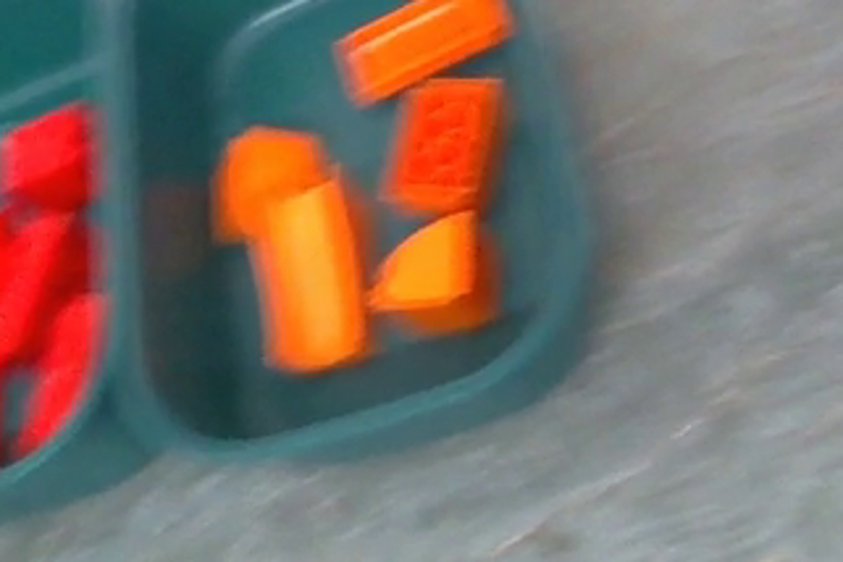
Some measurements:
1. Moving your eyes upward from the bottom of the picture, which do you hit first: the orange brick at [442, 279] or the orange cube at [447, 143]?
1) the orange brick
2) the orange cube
1
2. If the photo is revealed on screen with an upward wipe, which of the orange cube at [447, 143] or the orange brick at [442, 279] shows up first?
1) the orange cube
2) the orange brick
2
